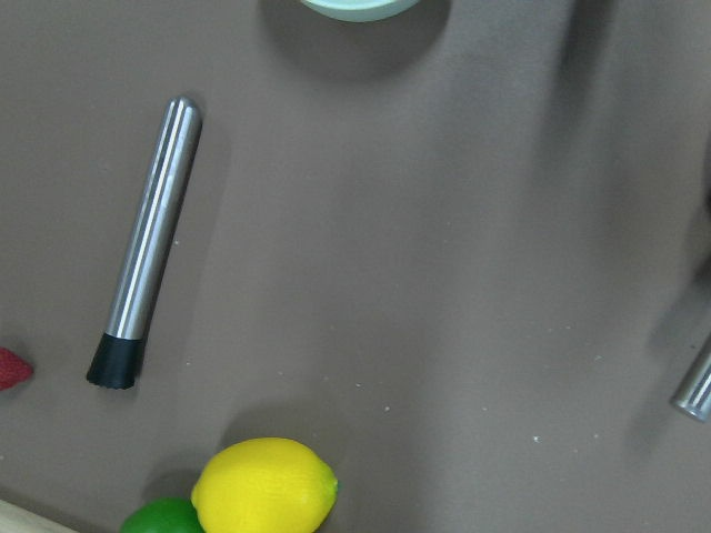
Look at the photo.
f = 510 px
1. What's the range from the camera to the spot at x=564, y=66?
334 millimetres
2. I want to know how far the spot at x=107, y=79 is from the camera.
385 millimetres
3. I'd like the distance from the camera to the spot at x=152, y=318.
375 millimetres
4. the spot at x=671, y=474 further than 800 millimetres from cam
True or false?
false
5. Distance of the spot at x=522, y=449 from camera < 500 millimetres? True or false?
true
